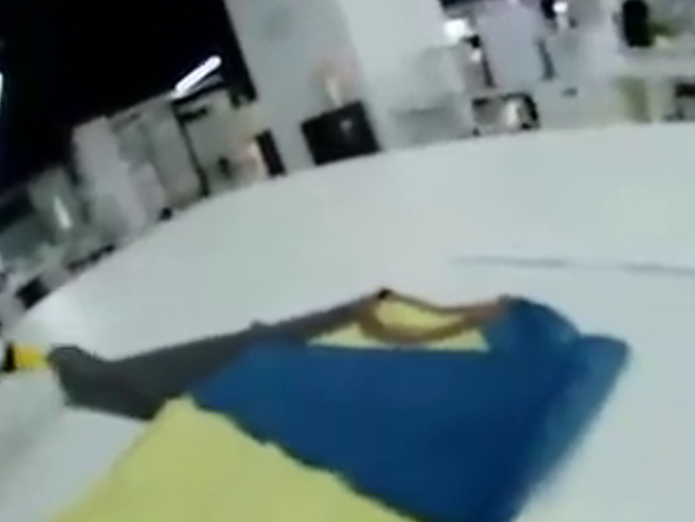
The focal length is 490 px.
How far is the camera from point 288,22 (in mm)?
2943

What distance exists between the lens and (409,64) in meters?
3.012

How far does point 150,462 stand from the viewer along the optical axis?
0.325 meters

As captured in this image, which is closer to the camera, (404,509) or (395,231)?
(404,509)

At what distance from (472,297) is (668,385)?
19.7 cm

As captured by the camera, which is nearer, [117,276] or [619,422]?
[619,422]

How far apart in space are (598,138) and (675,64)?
6.188 feet

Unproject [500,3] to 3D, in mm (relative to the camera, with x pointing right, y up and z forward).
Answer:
(713, 1337, 2153)

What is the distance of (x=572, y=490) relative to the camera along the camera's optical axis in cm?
18.9

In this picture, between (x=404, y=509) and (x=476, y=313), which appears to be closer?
(x=404, y=509)

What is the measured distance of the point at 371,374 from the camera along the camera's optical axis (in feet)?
1.099

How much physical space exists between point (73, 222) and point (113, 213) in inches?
21.99

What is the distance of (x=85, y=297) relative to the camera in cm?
113.3

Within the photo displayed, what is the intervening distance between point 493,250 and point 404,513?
1.047 feet

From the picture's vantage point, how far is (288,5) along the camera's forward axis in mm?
2874

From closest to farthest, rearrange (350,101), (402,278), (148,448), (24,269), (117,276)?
(148,448) → (402,278) → (117,276) → (350,101) → (24,269)

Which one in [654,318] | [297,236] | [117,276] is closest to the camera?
[654,318]

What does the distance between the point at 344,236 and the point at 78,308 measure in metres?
0.719

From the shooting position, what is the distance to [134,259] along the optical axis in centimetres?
132.4

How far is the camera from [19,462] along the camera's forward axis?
1.392 ft

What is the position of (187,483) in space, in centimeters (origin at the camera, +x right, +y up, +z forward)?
(-11.2, -14.4, 29.2)

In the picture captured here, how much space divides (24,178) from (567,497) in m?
6.610

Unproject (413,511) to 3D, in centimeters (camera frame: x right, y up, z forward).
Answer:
(2.9, -11.8, 20.7)
